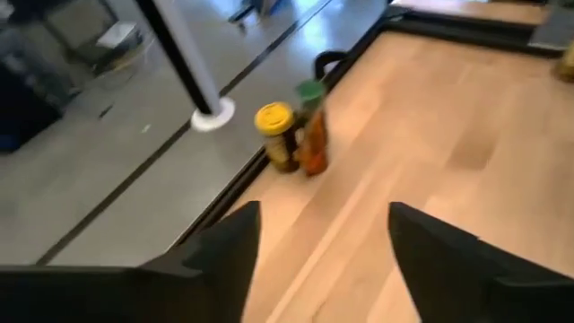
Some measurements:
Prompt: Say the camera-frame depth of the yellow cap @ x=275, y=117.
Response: The camera is 39.2 centimeters from the yellow cap @ x=275, y=117.

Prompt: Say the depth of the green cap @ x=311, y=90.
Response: The camera is 41.2 centimeters from the green cap @ x=311, y=90.

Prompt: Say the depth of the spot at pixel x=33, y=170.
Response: The camera is 192.7 centimeters from the spot at pixel x=33, y=170.

